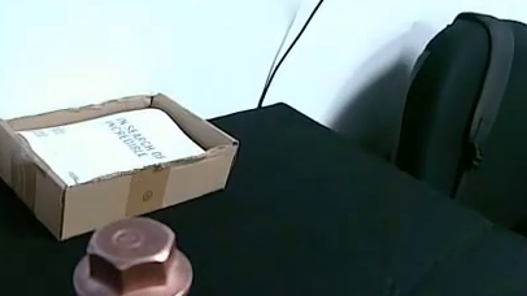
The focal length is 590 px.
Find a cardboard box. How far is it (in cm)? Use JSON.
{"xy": [75, 209], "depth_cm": 43.8}
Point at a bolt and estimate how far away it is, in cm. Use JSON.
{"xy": [133, 274], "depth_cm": 10.6}
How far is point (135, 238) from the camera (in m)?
0.11
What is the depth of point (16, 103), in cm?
48.3
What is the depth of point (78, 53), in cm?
50.1
